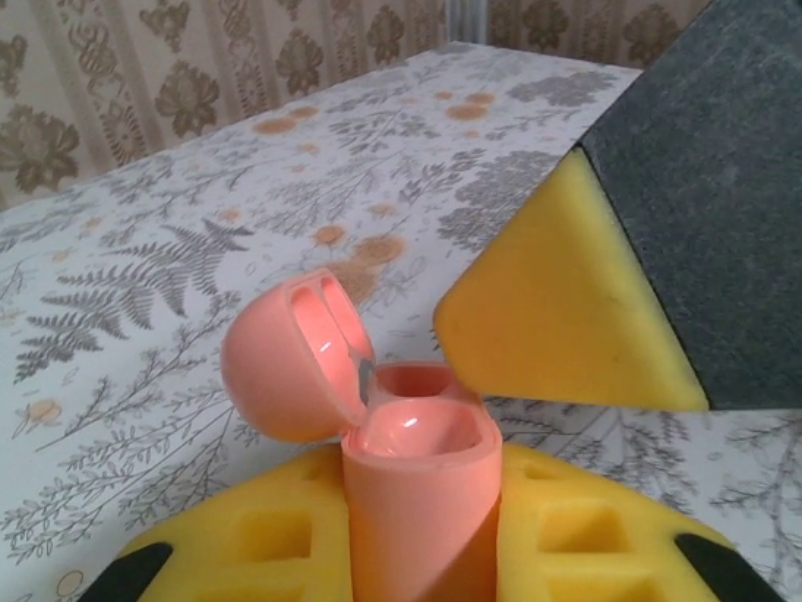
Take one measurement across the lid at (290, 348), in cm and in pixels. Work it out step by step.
Real size ≈ 2.0 cm
Edges: (265, 291), (330, 436)
Size in the image = √((330 - 265)² + (436 - 291)²) = 159 px
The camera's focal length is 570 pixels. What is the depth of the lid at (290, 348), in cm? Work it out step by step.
Distance = focal length × real size / size in the image = 570 × 2.0 / 159 = 7.2 cm
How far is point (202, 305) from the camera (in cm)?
31.7
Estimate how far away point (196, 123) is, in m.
0.562
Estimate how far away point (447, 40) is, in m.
0.814
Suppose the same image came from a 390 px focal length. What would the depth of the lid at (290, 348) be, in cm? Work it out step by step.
Distance = focal length × real size / size in the image = 390 × 2.0 / 159 = 4.9 cm
